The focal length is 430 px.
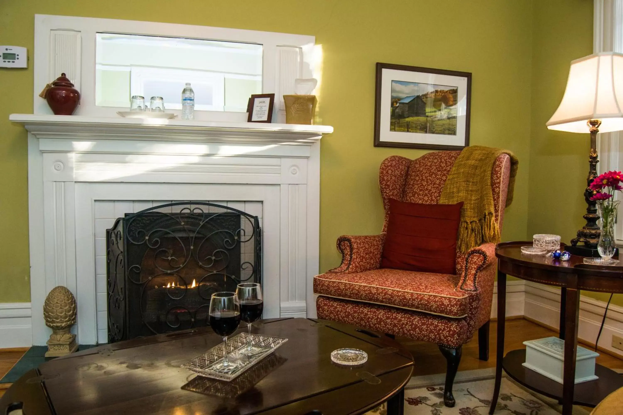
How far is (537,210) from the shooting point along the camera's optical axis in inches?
120

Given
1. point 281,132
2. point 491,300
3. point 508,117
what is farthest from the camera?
point 508,117

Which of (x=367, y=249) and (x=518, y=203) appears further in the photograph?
(x=518, y=203)

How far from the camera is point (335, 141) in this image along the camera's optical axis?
2785mm

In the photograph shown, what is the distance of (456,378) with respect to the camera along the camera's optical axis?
2076 millimetres

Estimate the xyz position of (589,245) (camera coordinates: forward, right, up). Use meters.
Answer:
(1.81, 1.18, -0.16)

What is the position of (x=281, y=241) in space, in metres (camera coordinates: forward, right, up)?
(2.67, -0.19, -0.21)

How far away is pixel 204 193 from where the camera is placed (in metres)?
2.55

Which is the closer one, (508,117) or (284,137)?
(284,137)

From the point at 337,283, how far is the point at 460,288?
22.5 inches

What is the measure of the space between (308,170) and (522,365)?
1.57m

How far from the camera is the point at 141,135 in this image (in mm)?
2408

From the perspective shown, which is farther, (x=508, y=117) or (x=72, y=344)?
(x=508, y=117)

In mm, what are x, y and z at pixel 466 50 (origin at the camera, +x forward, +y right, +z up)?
(2990, 1085, 1105)

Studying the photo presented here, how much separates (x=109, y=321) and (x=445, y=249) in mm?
1897

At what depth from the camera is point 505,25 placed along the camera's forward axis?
3059 millimetres

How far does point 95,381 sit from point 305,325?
664 millimetres

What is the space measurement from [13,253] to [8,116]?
772 mm

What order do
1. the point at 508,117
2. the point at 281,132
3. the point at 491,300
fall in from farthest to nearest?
the point at 508,117 > the point at 281,132 > the point at 491,300

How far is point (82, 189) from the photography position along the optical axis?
2.43m

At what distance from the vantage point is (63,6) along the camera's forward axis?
95.0 inches

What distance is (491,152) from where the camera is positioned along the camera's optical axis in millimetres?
2320

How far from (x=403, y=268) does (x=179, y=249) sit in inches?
50.5
